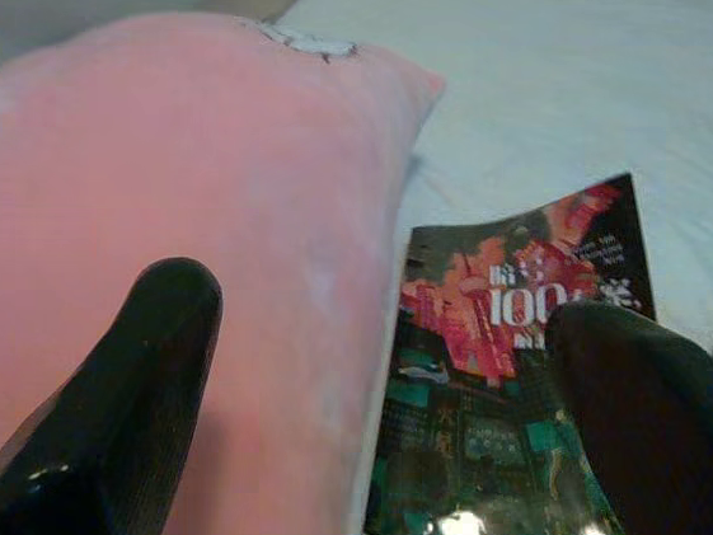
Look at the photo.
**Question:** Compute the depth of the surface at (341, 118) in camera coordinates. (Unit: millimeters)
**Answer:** About 256 mm.

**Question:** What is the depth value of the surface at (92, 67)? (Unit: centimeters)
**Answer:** About 22.9 cm.

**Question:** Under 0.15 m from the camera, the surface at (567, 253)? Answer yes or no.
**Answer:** No.

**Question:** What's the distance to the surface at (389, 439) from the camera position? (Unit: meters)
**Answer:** About 0.264 m.

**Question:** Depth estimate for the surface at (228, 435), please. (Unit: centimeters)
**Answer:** About 14.4 cm.

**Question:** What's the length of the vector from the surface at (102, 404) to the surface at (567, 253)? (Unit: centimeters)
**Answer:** About 28.2 cm.

